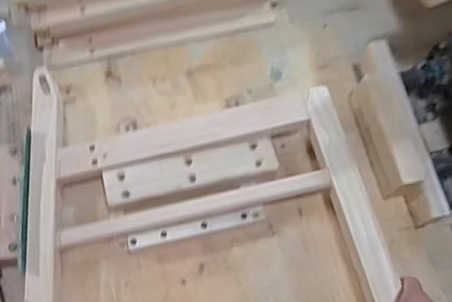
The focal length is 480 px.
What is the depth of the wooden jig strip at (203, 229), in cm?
70.4
